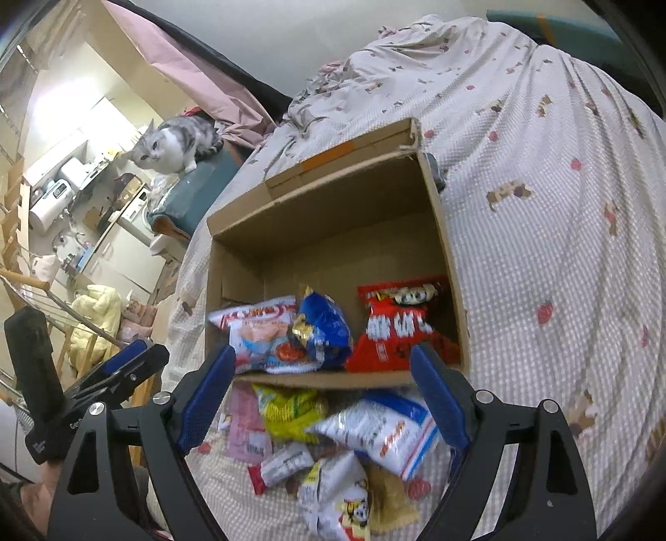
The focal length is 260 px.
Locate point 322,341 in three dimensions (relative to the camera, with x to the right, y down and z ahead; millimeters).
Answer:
(0, 65, 249)

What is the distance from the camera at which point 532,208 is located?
0.746ft

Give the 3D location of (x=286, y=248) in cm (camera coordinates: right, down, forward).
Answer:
(-5.2, -4.1, 36.6)

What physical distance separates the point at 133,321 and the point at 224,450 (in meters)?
2.139

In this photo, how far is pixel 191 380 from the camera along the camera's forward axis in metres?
0.081

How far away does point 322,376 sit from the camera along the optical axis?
0.215m

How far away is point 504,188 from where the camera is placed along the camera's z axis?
0.871ft

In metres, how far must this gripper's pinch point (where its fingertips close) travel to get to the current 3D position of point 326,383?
0.085

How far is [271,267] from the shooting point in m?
0.391

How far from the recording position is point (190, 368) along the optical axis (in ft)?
1.391

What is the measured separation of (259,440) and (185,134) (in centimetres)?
72.8

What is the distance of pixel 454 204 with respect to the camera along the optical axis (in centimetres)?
31.0

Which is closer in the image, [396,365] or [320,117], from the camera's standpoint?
[396,365]

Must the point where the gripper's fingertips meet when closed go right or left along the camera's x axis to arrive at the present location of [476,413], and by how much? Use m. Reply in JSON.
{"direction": "right", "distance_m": 0.050}

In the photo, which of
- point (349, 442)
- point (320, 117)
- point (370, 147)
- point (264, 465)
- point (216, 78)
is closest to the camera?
point (349, 442)

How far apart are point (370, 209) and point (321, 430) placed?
0.754 feet

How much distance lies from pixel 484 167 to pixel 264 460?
0.491 meters

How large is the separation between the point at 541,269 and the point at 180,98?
1.753 m

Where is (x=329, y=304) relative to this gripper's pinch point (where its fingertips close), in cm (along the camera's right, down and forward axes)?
(0.7, -0.5, 15.8)

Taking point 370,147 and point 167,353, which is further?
point 370,147

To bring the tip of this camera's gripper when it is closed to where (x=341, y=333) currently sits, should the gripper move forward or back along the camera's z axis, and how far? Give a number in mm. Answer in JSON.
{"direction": "forward", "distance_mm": 122}

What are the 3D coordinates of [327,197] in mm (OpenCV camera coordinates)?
(5, -81, 257)

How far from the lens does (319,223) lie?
1.005ft

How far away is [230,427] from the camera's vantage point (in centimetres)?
27.4

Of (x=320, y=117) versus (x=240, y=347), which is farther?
(x=320, y=117)

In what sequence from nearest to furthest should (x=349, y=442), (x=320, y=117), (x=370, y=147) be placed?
(x=349, y=442) → (x=370, y=147) → (x=320, y=117)

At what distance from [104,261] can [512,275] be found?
9.042 feet
